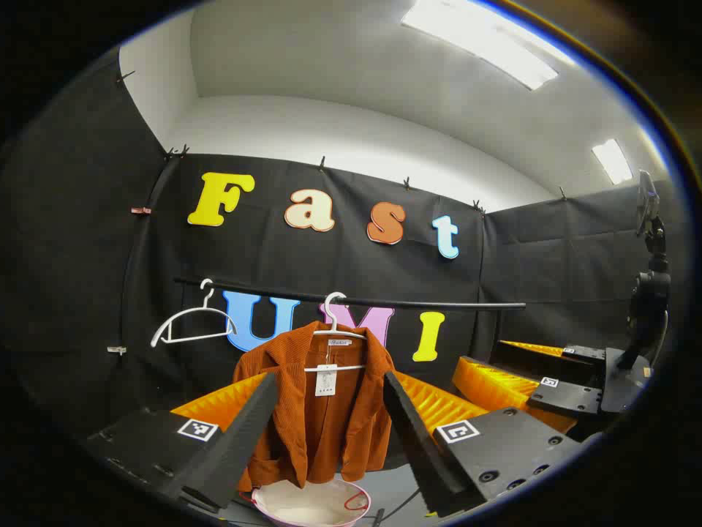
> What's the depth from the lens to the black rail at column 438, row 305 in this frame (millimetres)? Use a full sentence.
In camera coordinates, the black rail at column 438, row 305 has a depth of 443mm.
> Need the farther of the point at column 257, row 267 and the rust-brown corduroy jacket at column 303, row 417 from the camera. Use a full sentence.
For the point at column 257, row 267 versus the rust-brown corduroy jacket at column 303, row 417, the deeper object is the point at column 257, row 267.
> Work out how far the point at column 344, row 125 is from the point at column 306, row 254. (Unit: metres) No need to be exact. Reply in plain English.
Straight-line distance, the point at column 344, row 125 to the point at column 306, row 254: 1.48m.
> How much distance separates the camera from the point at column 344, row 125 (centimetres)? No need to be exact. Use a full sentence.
The point at column 344, row 125 sits 170cm from the camera.
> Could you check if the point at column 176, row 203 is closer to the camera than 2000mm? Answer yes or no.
Yes.
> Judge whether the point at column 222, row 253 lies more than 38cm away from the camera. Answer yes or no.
Yes.
